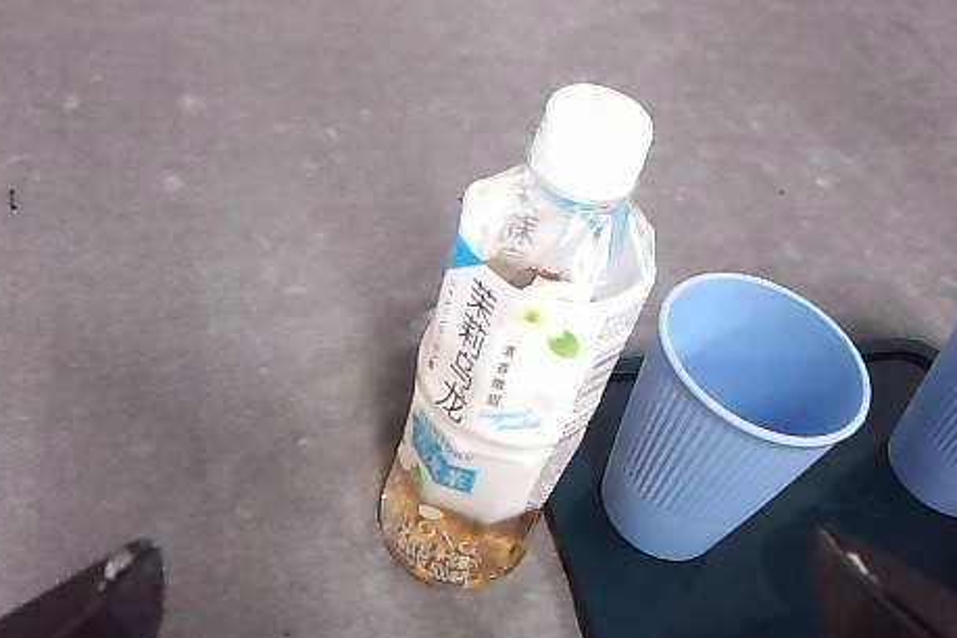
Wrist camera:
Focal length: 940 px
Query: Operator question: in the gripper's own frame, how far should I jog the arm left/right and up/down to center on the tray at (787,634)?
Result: right: 12.3 cm and down: 18.5 cm
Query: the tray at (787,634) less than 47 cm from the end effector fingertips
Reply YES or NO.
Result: YES
